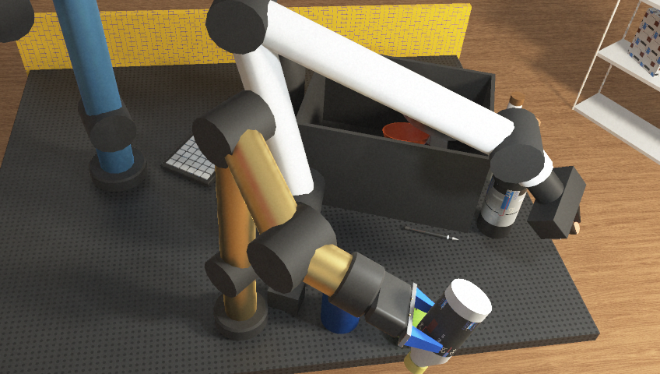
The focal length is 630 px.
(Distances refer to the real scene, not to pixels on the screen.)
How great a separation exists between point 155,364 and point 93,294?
204mm

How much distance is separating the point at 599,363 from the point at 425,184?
103.5 cm

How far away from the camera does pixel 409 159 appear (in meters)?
1.271

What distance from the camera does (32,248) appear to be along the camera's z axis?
1281 mm

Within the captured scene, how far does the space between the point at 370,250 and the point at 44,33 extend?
1.027 meters

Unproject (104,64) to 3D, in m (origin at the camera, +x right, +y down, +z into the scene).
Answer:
(-0.435, -0.237, 1.213)

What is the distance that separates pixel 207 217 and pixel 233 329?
31.2 cm

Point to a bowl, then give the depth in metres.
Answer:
(405, 132), 1.423 metres

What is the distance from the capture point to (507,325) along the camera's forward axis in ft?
4.014

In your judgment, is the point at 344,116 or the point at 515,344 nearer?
the point at 515,344

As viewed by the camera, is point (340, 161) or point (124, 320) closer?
point (124, 320)

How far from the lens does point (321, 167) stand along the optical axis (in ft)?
4.394

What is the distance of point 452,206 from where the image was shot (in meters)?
1.337

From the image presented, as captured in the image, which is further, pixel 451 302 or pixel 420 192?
pixel 420 192

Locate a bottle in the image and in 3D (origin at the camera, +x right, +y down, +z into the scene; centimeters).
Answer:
[449, 323], at (14.3, 16.4, 75.5)

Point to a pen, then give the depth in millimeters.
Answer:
[430, 233], 1368 millimeters

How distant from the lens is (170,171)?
1.456 m

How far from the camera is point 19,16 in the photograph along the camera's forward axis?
103.5 cm

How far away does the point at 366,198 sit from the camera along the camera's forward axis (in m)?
1.374

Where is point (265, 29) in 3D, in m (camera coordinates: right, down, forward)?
(-0.092, -0.222, 0.891)

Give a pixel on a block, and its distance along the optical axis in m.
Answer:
[287,300], 1.185 m
